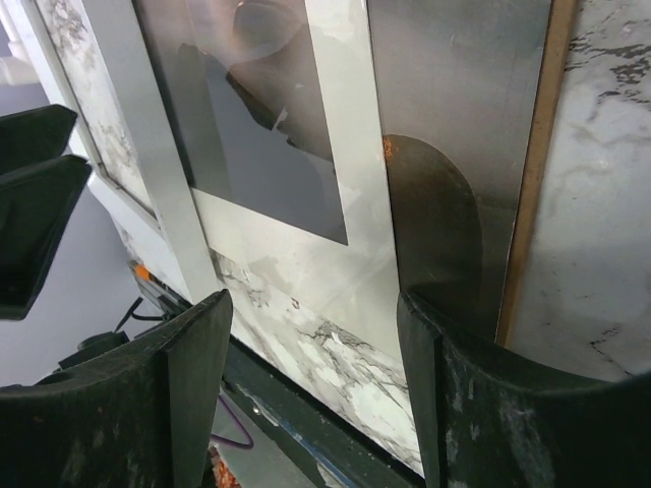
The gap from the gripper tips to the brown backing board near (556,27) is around 10.8 cm.
